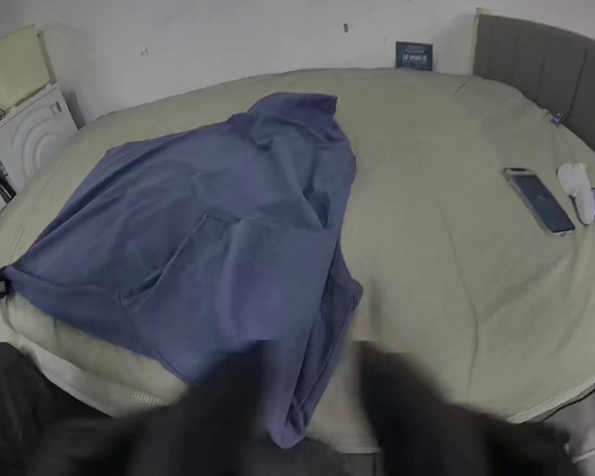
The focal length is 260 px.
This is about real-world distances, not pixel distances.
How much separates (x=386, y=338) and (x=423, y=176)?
242 millimetres

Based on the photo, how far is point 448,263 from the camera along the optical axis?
0.240 meters

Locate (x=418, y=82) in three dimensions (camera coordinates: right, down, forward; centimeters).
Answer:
(38.0, -50.0, 66.0)

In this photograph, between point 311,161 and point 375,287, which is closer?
point 375,287

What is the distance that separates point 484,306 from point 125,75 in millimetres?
1651

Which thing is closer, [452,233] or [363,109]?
[452,233]

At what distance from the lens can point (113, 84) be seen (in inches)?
40.07

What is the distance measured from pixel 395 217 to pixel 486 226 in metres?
0.121

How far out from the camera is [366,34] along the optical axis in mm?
845

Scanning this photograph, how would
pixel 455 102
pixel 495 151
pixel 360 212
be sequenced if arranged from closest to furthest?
pixel 360 212 → pixel 495 151 → pixel 455 102

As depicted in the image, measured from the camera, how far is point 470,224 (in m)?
0.267

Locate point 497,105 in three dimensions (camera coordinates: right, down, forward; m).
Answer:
(0.518, -0.346, 0.470)

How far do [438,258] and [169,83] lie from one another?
137.7 centimetres

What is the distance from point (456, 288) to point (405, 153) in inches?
9.55

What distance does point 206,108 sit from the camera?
681mm

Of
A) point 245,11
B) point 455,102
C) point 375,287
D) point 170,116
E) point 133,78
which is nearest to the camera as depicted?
point 375,287

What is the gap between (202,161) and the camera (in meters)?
0.415

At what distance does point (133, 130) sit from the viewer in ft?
2.261

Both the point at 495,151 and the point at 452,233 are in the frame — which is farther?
the point at 495,151

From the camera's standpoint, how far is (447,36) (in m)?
0.772

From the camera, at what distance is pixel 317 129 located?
41.6 centimetres

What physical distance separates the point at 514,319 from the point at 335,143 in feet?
1.142

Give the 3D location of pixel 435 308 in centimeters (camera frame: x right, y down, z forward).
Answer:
(12.9, 6.8, 21.3)
